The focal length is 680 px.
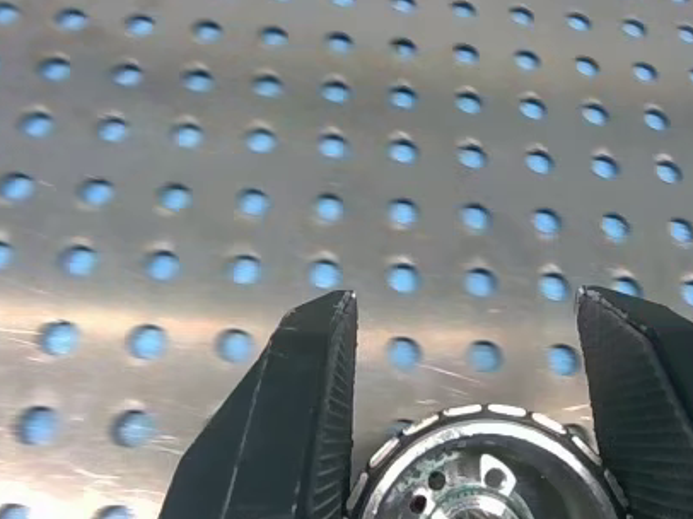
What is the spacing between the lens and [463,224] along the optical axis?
5.93 inches

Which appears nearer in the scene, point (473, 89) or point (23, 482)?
point (23, 482)

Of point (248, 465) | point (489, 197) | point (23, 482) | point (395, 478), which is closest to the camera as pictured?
point (248, 465)

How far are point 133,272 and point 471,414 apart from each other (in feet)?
0.255

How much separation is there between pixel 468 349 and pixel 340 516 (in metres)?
0.063

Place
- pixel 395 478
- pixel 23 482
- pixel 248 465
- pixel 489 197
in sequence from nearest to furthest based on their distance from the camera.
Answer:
pixel 248 465, pixel 395 478, pixel 23 482, pixel 489 197

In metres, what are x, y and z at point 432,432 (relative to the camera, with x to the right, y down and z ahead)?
(0.011, 0.023, 0.088)

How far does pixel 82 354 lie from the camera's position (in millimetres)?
128

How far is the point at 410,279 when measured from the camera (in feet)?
0.469

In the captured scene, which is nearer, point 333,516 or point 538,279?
point 333,516

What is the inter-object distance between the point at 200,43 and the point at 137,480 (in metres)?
0.104

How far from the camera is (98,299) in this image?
133 millimetres

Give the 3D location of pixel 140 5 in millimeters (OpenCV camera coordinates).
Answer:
(-52, -64, 172)

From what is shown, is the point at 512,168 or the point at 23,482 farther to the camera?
the point at 512,168

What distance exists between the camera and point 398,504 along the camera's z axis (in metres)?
0.087

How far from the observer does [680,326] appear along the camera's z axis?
0.252 feet

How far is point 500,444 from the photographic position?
0.086 meters

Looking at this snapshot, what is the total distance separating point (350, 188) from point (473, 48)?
57mm

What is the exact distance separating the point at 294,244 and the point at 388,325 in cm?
2.6

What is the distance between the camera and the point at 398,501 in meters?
0.087

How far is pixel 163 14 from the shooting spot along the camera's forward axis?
0.172 metres

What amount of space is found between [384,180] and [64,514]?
0.090 metres

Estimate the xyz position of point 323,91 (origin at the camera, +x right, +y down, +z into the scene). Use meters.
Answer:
(-0.006, -0.041, 0.165)
